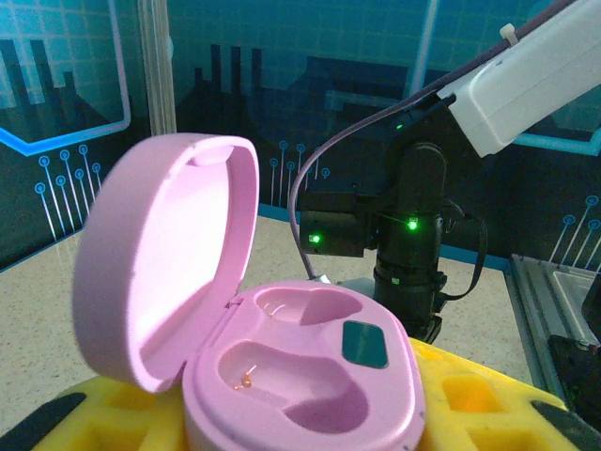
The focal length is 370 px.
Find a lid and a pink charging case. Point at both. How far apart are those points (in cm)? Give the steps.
Lid: pixel (165, 243), depth ≈ 8.5 cm
Pink charging case: pixel (297, 365), depth ≈ 7.2 cm
Difference across the image ≈ 3.9 cm
Depth difference = 8.5 - 7.2 = 1.3 cm
Straight-line distance = sqrt(difference across the image^2 + depth difference^2) = sqrt(3.9^2 + 1.3^2) = 4.1 cm
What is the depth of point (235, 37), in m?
0.667
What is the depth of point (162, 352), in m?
0.079
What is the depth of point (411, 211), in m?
0.284
